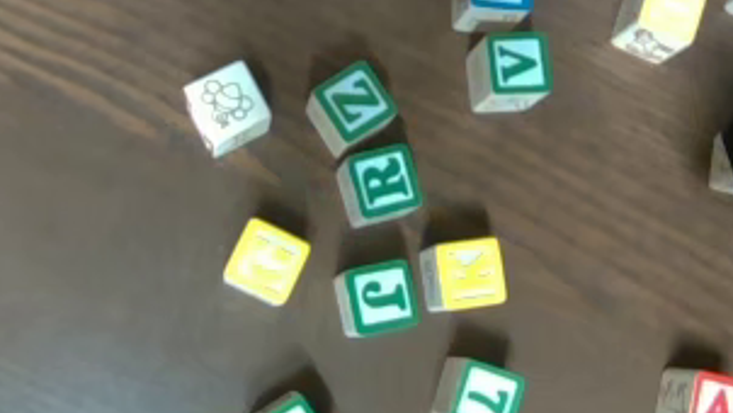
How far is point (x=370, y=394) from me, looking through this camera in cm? approx. 37.6 centimetres
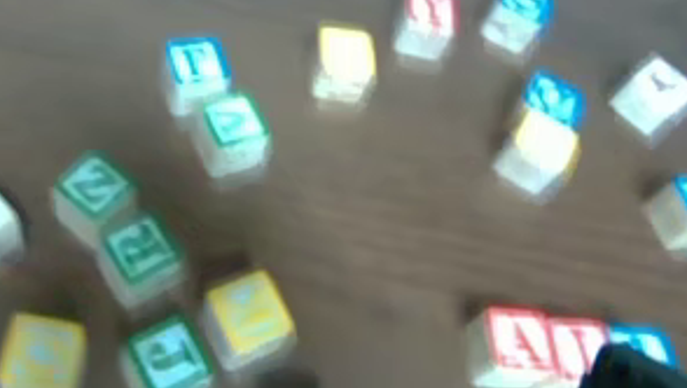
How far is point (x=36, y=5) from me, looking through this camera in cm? approx. 42.4 centimetres
